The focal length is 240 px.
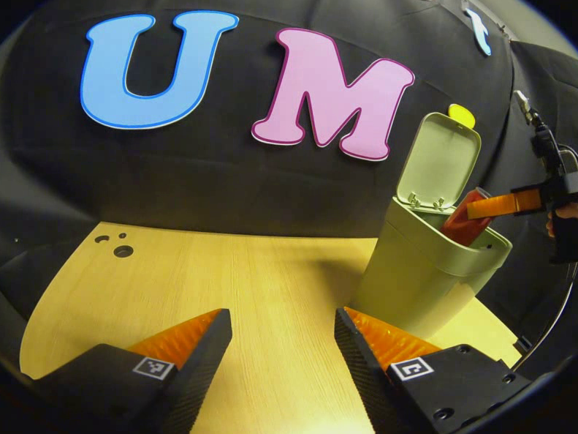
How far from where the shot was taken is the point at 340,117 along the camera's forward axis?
1.558ft

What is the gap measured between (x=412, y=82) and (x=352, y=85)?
18.6 cm

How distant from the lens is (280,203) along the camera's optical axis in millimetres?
596

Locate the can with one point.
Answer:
(462, 221)

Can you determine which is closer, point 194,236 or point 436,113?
point 436,113

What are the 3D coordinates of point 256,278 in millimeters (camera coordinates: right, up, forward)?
(-75, -162, 522)

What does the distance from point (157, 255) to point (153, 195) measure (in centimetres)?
17.1

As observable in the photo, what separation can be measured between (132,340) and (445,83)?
1007mm

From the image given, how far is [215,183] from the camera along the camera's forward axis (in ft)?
1.702

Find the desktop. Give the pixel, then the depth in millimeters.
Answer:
(251, 283), 503 millimeters

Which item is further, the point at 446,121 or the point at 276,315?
the point at 276,315

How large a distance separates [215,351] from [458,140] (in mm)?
516

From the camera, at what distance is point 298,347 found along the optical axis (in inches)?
14.30

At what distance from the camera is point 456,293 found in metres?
0.287

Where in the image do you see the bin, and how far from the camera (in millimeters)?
(419,283), 303 millimeters

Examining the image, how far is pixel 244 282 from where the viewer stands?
1.643 feet

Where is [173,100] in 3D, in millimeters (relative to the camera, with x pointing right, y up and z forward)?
(-222, 255, 362)

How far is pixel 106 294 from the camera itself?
348mm

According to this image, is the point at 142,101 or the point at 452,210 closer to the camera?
the point at 142,101

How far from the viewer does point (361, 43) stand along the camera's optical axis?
37.1 centimetres
